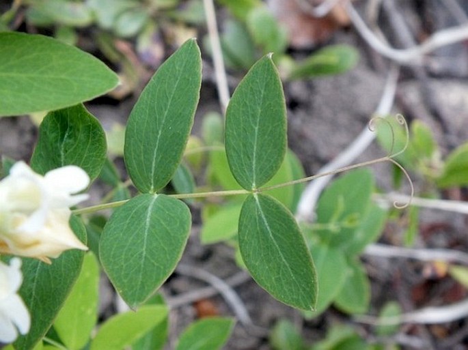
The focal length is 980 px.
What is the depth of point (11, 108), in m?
0.271
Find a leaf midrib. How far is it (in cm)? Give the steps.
Pixel: (274, 241)
Edge pixels: (253, 195), (303, 295)
Span in the image = √((303 - 253)² + (295 - 195)²) = 112 px
Physical span ≈ 3.1 cm
Distance = focal length × physical span / span in the image = 980 × 3.1 / 112 = 27.1 cm
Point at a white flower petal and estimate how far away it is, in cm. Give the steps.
Pixel: (67, 179)
Edge pixels: (44, 179), (89, 179)
Span in the image = 89 - 44 = 45 px
Physical span ≈ 1.0 cm
Distance = focal length × physical span / span in the image = 980 × 1.0 / 45 = 21.8 cm
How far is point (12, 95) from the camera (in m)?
0.274
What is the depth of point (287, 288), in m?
0.261
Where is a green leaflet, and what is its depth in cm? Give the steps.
Pixel: (163, 119)
Edge pixels: (140, 190), (192, 39)
Span in the image = √((192 - 140)² + (190 - 39)²) = 160 px
Physical span ≈ 4.5 cm
Distance = focal length × physical span / span in the image = 980 × 4.5 / 160 = 27.6 cm
